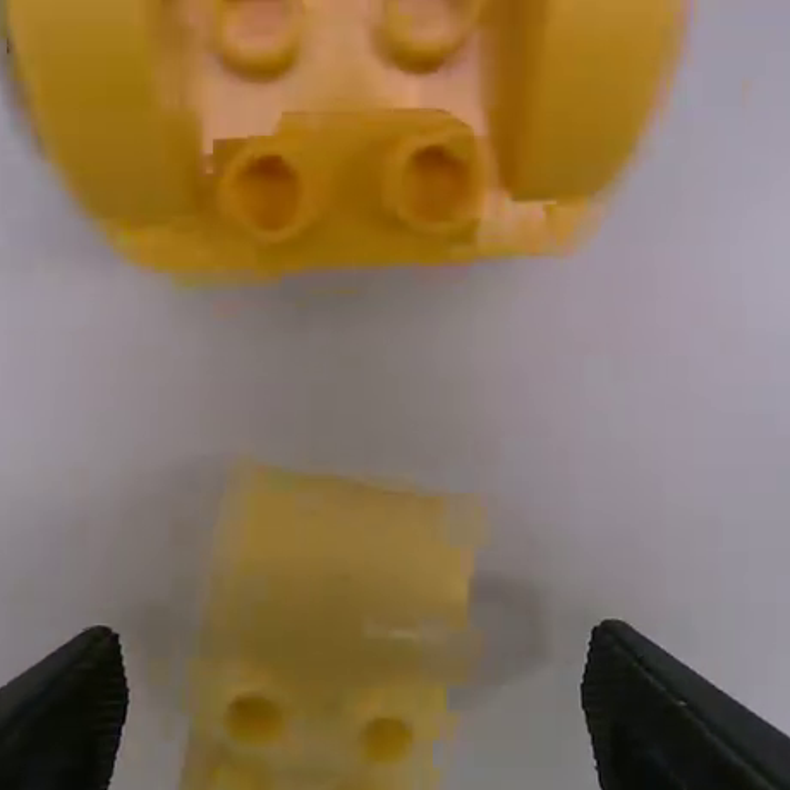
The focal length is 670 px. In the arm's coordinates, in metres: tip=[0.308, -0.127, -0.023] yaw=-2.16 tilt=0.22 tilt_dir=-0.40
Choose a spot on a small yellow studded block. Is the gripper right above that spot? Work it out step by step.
Small yellow studded block: at (339, 572)
Spot straight below the gripper: (354, 660)
Offset right in the image ≈ -0.002 m
Offset up in the image ≈ 0.014 m
Image right, in the arm's axes = (cos(yaw), sin(yaw)) = (cos(-2.16), sin(-2.16)) = (-0.556, -0.831)
Image up, in the arm's axes = (-sin(yaw), cos(yaw)) = (0.831, -0.556)
Move = offset right * image right + offset up * image up = -0.002 * (-0.556, -0.831) + 0.014 * (0.831, -0.556) = (0.013, -0.006) m
Target = tip + move = (0.308, -0.127) + (0.013, -0.006) = (0.321, -0.133) m
Distance to move = sqrt(0.013^2 + (-0.006)^2) = 0.014 m
Lined up (within 0.02 m)? 0.014 < 0.02, so yes
